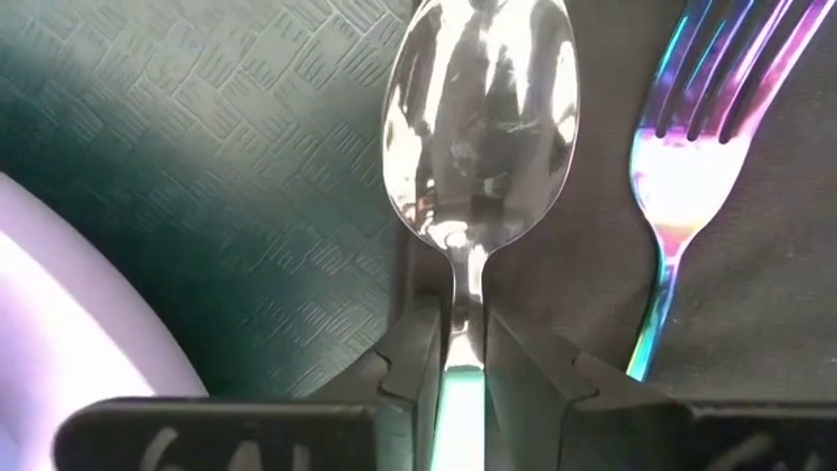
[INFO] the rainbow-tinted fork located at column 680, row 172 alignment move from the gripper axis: Right by 1.9 inches; up by 1.4 inches.
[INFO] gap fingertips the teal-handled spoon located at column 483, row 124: 1.9 inches.
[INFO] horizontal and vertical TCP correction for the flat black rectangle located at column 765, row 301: Right by 2.9 inches; up by 0.2 inches.
